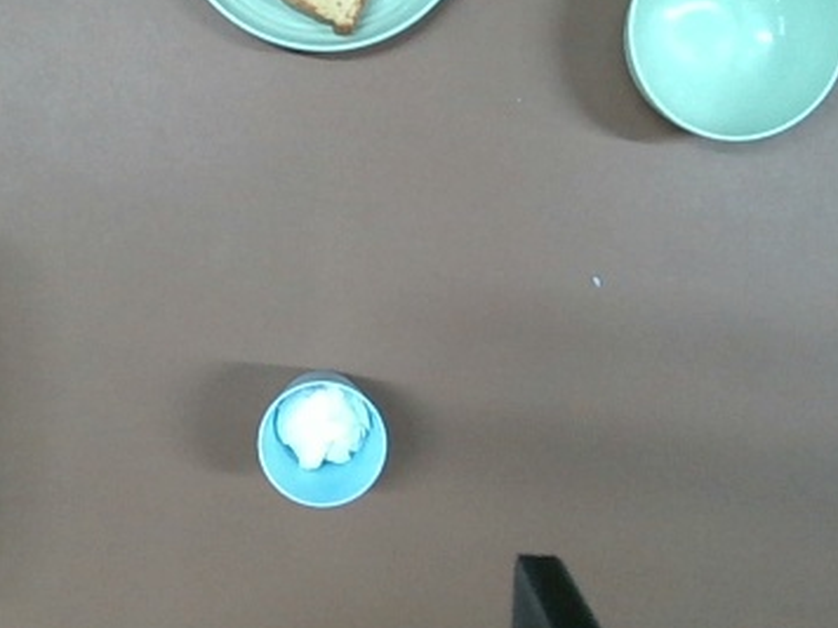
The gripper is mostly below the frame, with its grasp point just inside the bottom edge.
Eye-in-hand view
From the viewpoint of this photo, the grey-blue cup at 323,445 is 58.9 cm away.
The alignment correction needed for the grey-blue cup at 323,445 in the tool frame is 2.2 cm right and 9.5 cm down.
